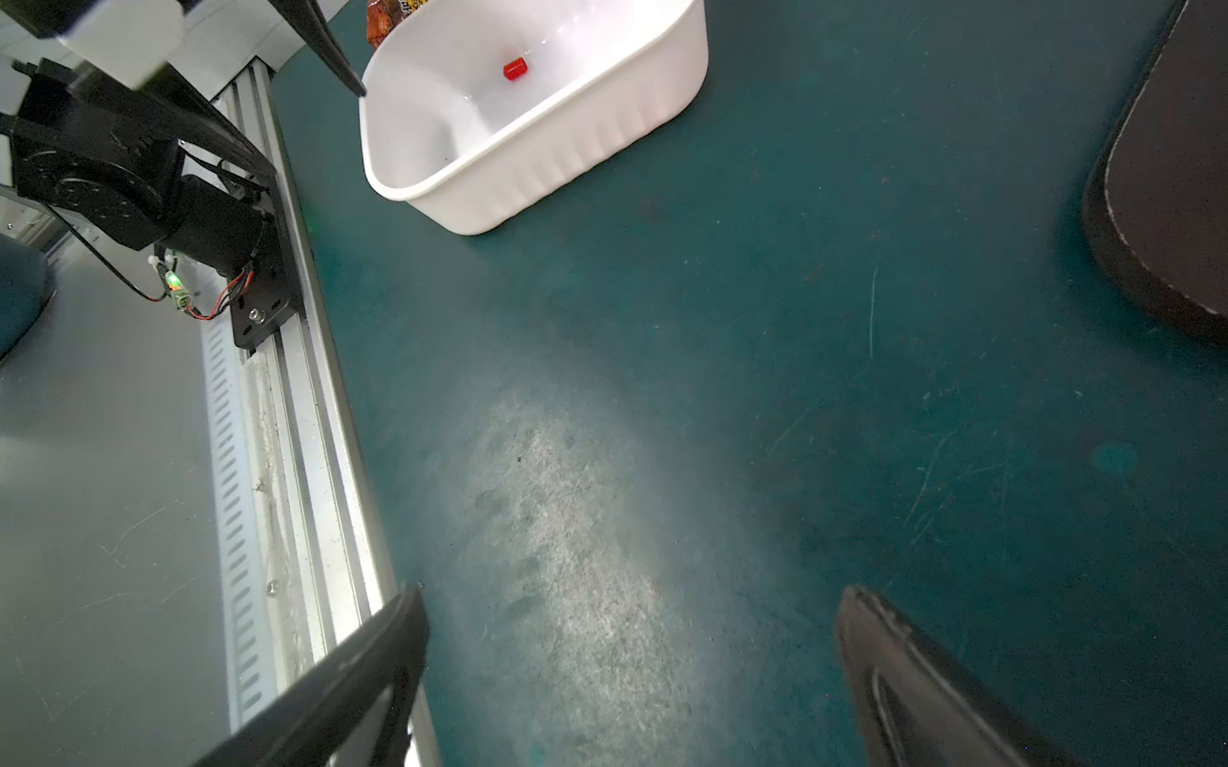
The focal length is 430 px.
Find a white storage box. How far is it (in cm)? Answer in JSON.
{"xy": [458, 107], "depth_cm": 36.0}
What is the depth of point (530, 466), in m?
0.265
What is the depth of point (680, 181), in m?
0.291
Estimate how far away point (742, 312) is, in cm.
25.0
